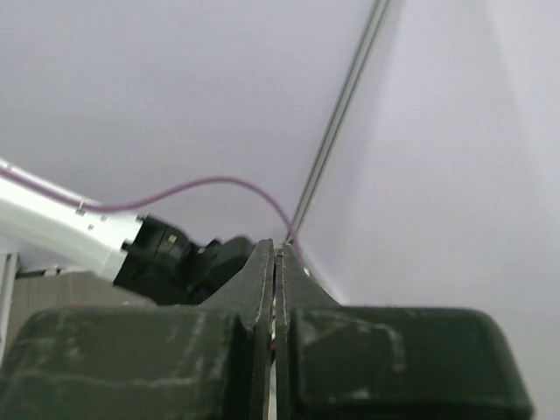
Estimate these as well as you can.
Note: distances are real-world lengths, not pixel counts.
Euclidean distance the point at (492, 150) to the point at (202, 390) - 0.681 m.
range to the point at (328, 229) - 0.982 m.
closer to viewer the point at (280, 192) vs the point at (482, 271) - The point at (482, 271).
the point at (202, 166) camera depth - 0.832 m.
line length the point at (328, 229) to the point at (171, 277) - 0.671 m.
